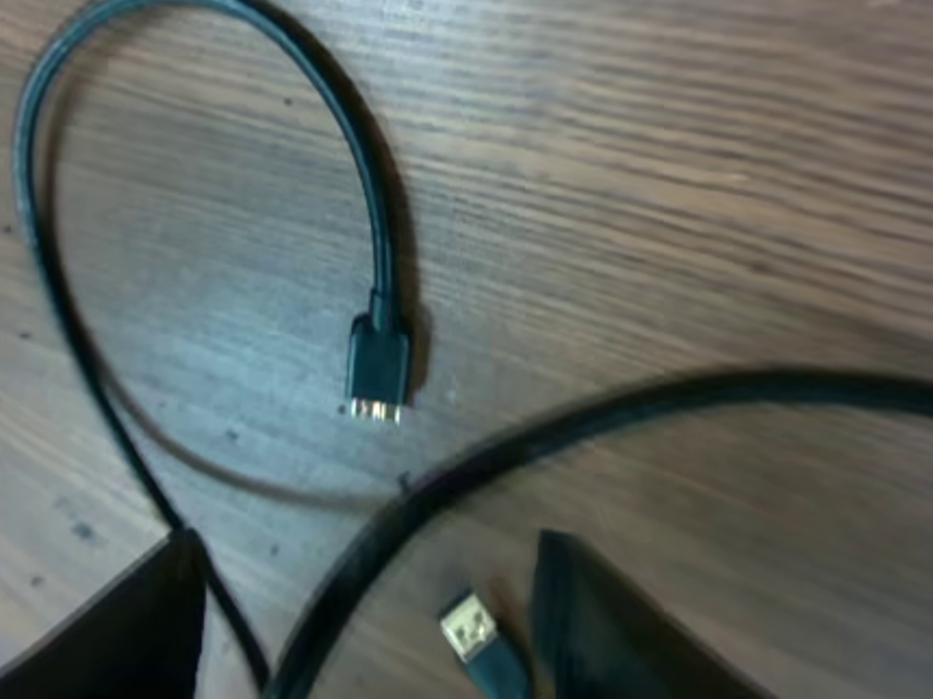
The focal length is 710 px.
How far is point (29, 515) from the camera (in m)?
0.280
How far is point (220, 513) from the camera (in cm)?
22.5
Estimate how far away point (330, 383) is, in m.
0.186
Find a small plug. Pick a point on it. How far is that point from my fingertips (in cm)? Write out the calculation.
Where the fingertips would meet: pixel (377, 565), depth ≈ 9.5 cm
Small plug: pixel (378, 344), depth ≈ 16.5 cm
Ahead = object depth - fingertip depth = 16.5 - 9.5 = 7.0 cm
Right of the fingertips ≈ 0.0 cm
Down from the fingertips ≈ -2.6 cm
Straight-line distance = √(ahead² + right² + down²) = √(7.0² + 0.0² + (-2.6)²) = 7.5 cm
